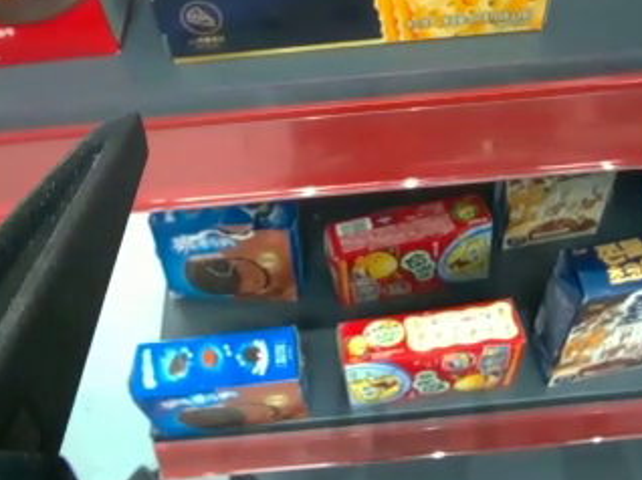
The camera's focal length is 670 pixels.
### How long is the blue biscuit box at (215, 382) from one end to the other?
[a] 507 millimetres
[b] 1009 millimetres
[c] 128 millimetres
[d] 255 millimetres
c

